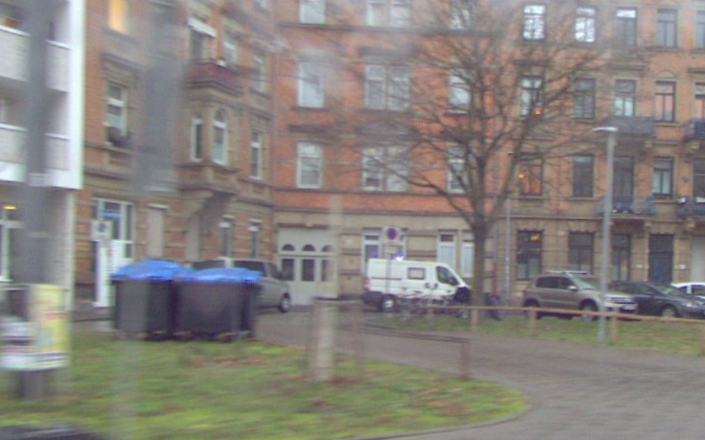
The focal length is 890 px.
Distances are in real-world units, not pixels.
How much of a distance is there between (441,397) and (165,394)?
3.15m

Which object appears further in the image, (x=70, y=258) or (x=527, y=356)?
(x=70, y=258)

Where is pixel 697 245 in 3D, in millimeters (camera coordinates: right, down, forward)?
(16512, 1215, 42370)

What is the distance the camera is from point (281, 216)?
41187 millimetres

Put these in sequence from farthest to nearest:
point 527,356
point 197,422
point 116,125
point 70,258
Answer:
point 116,125, point 70,258, point 527,356, point 197,422

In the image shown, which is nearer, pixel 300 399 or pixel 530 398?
pixel 300 399

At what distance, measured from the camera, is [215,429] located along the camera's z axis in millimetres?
7915

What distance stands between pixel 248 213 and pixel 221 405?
98.3ft

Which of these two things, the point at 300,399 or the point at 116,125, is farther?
the point at 116,125

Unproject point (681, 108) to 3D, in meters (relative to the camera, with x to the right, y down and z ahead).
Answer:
(15.57, -5.08, 42.50)

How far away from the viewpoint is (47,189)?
967cm

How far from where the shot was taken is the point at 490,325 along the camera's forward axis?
80.5 ft

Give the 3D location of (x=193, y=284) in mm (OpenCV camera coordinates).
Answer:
(-3161, 1238, 17792)

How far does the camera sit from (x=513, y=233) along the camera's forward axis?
1641 inches

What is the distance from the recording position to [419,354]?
16.1 meters

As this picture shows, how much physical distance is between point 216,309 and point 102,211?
11.5 m

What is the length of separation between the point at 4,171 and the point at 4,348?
1835 cm

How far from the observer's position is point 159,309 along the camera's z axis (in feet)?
57.8

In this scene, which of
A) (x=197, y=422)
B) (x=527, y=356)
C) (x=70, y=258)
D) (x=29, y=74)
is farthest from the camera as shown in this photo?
(x=70, y=258)

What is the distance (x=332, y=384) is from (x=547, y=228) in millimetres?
32690

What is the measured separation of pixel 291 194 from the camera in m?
41.2

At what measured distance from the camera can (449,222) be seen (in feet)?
136

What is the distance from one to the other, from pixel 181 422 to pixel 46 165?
3.19 meters
